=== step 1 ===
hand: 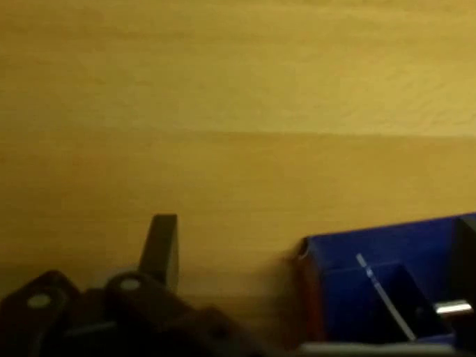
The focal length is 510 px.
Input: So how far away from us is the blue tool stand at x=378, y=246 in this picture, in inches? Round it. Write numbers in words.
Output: eleven inches
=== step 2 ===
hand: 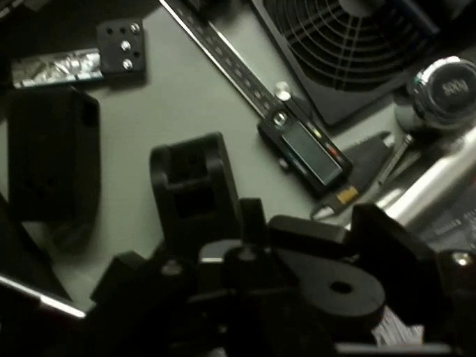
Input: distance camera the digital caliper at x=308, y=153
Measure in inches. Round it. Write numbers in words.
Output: thirteen inches
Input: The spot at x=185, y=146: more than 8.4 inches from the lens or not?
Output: yes
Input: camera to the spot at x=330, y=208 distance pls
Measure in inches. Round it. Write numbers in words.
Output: thirteen inches
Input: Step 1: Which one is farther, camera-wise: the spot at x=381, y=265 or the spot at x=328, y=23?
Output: the spot at x=381, y=265
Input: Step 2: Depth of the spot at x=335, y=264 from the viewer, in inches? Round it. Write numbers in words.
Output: six inches
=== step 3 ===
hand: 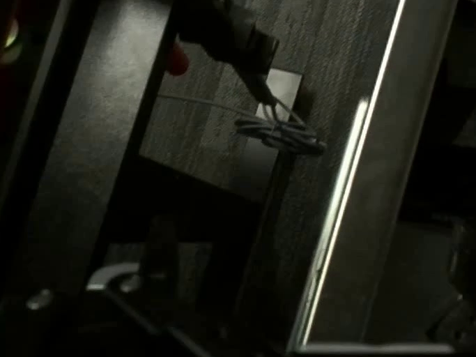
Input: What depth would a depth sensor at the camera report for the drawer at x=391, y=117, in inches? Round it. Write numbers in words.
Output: six inches
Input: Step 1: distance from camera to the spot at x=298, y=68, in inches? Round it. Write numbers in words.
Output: nine inches
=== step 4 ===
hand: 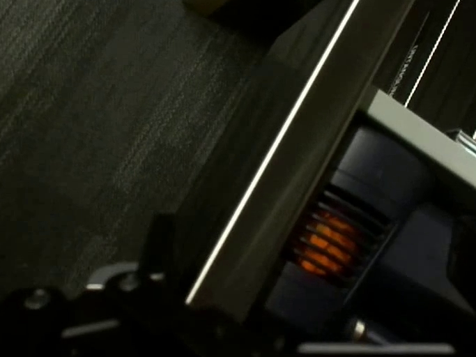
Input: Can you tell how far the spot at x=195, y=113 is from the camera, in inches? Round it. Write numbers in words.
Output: forty-one inches
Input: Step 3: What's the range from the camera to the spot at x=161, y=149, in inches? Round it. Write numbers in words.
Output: forty-five inches
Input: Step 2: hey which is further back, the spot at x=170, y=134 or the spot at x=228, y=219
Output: the spot at x=170, y=134
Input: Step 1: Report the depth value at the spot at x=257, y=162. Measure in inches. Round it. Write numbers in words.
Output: ten inches
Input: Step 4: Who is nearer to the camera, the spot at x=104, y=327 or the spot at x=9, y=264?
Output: the spot at x=104, y=327
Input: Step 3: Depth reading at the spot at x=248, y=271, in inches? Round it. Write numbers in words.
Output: forty-one inches
